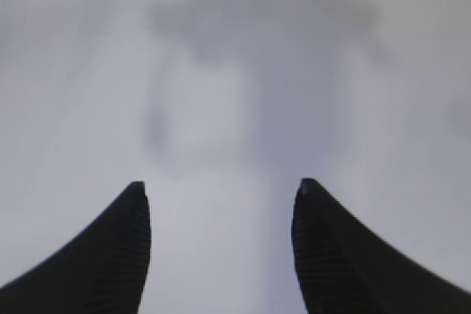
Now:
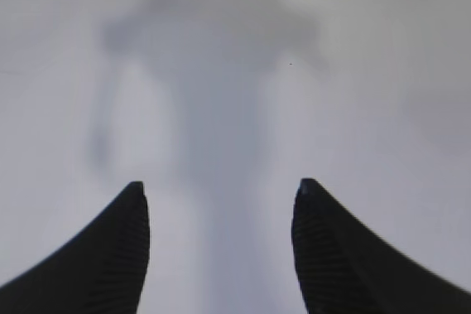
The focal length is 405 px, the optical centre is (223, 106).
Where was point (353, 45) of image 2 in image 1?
[438, 27]
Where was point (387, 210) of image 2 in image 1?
[459, 206]
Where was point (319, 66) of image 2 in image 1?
[398, 48]
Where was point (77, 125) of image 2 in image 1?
[147, 93]
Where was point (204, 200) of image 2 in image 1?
[265, 177]
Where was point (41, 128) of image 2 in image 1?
[114, 92]
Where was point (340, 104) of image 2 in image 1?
[418, 90]
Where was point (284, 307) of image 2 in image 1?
hidden
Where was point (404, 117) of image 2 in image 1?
out of view
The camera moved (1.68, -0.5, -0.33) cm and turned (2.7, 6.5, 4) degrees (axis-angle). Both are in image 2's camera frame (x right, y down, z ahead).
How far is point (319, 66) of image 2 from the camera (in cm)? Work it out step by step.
Match in image 1: (398, 48)
Lens distortion: small
Without the rotation = (398, 48) rotated by (-2.7, -6.5, -4) degrees = (341, 59)
Disparity in x = 341 - 319 = 22 px
Pixels from centre = 341 - 223 = 118 px
Depth = (focal length * move right - pixels from centre * move ahead) / disparity = (405 * 1.68 - 118 * (-0.33)) / 22 = (680.4 - (-38.94)) / 22 = 719.34 / 22 = 32.7 cm
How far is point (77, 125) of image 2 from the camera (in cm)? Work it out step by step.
Match in image 1: (147, 93)
Lens distortion: small
Without the rotation = (147, 93) rotated by (-2.7, -6.5, -4) degrees = (98, 119)
Disparity in x = 98 - 77 = 21 px
Pixels from centre = 98 - 223 = -125 px
Depth = (focal length * move right - pixels from centre * move ahead) / disparity = (405 * 1.68 - (-125) * (-0.33)) / 21 = (680.4 - 41.25) / 21 = 639.15 / 21 = 30.4 cm
